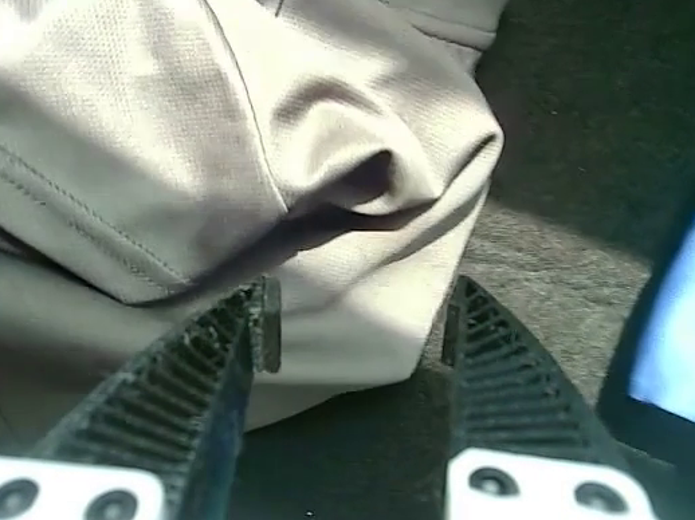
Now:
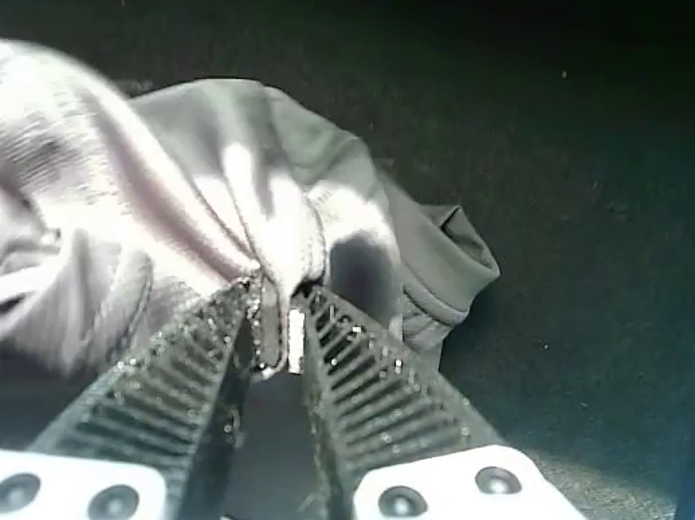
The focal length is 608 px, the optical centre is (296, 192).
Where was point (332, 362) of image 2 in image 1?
on the gripper
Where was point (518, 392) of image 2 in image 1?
[517, 154]
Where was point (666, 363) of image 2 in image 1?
[667, 137]
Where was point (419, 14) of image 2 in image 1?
out of view
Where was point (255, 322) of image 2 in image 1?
moved
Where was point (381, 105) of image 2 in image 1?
out of view
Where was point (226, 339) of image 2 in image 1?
on the gripper
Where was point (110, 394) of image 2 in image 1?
on the gripper
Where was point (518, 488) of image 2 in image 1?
on the gripper
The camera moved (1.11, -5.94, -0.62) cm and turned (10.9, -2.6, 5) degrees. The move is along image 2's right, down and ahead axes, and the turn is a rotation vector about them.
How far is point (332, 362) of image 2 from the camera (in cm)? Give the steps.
Match in image 1: it moves with the camera, so can't triangulate
Depth ≈ 10.3 cm
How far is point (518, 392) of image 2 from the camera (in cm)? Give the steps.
Match in image 1: (517, 154)
Lens distortion: small
Corrected for the turn = (517, 154) rotated by (-10.9, 2.6, -5) degrees = (550, 250)
Disparity in y = 250 - 392 = -142 px
Pixels from centre = 250 - 192 = 58 px
Depth = (focal length · move down - pixels from centre · move ahead) / disparity = (608 · (-5.94) - 58 · (-0.62)) / (-142) = (-3611.52 - (-35.96)) / (-142) = -3575.56 / (-142) = 25.2 cm
